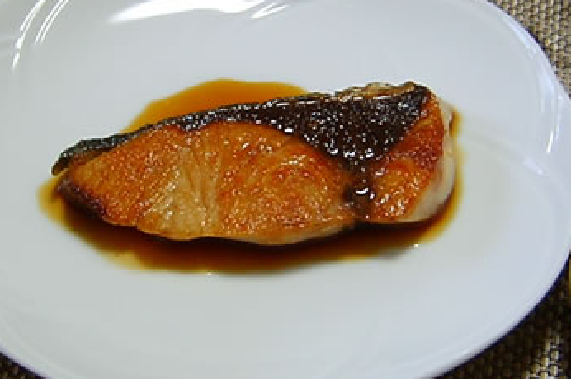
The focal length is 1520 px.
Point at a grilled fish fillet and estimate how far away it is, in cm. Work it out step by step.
Position in the image: (271, 168)
Opposite edges: (60, 188), (453, 149)
Size in pixels = √((453 - 60)² + (188 - 149)²) = 395 px
Actual size ≈ 10.1 cm
Depth = focal length · actual size / size in pixels = 1520 · 10.1 / 395 = 38.9 cm
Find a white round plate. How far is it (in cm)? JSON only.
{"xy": [235, 313], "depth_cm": 37.0}
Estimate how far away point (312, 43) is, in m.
0.441
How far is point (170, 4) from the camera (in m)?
0.452
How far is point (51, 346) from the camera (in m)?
0.359
